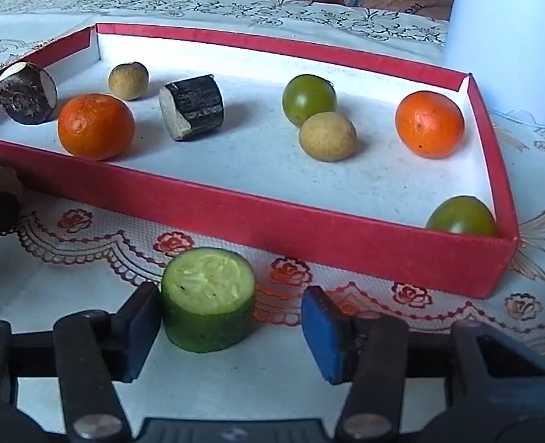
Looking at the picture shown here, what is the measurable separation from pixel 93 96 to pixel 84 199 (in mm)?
65

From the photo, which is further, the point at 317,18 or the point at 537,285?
the point at 317,18

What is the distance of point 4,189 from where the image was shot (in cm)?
19.1

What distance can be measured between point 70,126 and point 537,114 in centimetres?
34.7

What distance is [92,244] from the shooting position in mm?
197

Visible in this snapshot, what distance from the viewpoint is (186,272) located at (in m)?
0.14

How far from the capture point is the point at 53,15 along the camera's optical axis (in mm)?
505

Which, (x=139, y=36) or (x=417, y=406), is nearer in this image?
(x=417, y=406)

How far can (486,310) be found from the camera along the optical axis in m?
0.18

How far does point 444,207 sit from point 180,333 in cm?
11.9

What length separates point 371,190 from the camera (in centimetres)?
24.0

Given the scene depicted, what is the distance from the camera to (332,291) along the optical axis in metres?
0.19

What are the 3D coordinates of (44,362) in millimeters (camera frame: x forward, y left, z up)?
(84, 46, -30)

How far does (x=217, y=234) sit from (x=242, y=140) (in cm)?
8.9

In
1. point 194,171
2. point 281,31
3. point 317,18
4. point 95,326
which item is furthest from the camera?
point 317,18

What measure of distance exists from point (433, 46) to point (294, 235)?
0.38 m

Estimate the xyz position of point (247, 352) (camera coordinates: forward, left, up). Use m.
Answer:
(0.162, 0.008, -0.047)

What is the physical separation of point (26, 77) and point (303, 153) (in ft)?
0.60

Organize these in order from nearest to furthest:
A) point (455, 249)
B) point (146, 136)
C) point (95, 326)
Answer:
1. point (95, 326)
2. point (455, 249)
3. point (146, 136)

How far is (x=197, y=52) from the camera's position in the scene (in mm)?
346

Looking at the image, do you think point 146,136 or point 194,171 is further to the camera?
point 146,136

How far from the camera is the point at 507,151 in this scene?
28.6 cm

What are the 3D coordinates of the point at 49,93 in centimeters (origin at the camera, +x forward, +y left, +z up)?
(27.0, 14.6, 8.3)
